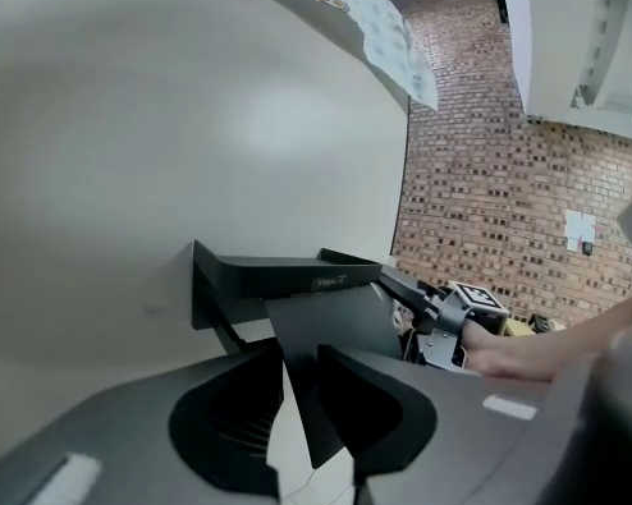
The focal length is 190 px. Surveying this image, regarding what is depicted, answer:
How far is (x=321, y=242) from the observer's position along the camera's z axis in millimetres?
286

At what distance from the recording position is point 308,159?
242 millimetres

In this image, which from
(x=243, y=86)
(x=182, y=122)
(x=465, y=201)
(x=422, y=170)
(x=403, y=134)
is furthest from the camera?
(x=422, y=170)

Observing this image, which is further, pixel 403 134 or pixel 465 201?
pixel 465 201

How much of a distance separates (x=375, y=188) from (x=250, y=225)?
25.4 cm

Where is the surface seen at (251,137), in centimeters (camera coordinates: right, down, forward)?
(-6.9, -12.7, 18.6)

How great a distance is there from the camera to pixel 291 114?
0.211 meters

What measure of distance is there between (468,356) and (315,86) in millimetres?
376

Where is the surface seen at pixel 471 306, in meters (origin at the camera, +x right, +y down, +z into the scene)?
(0.169, 0.057, 0.176)

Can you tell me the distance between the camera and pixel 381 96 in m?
0.325

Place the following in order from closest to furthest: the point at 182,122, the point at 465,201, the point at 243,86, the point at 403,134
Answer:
the point at 182,122 → the point at 243,86 → the point at 403,134 → the point at 465,201

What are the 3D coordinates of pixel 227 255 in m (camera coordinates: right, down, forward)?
(-0.096, 0.003, 0.196)

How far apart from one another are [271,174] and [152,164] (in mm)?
125

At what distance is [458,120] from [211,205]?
2554 mm

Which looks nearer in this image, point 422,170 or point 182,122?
point 182,122

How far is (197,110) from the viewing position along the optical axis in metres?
0.144

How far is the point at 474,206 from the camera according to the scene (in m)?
1.493

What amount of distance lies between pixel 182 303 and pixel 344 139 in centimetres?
31.5

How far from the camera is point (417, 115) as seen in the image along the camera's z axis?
1.892 meters

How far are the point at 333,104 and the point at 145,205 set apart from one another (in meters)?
0.280

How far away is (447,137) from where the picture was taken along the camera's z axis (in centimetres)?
168.3

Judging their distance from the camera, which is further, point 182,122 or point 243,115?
point 243,115

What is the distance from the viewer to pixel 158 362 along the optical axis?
157mm
